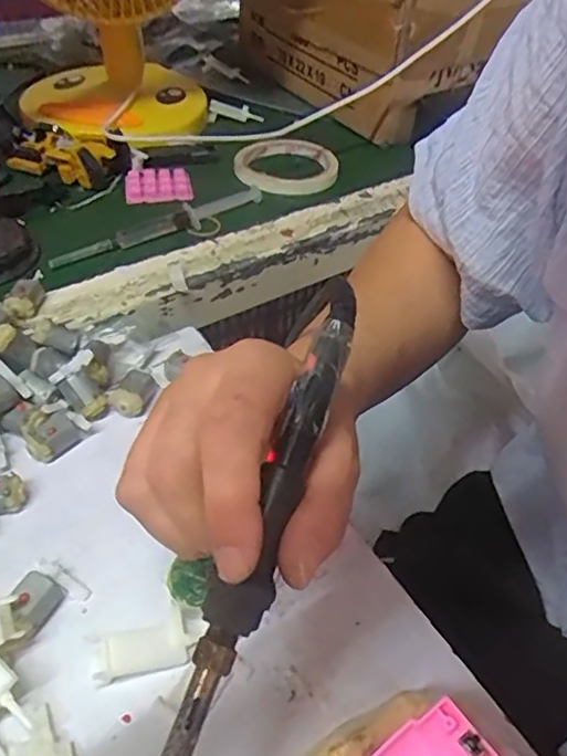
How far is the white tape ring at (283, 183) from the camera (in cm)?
59.8
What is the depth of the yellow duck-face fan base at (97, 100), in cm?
64.9
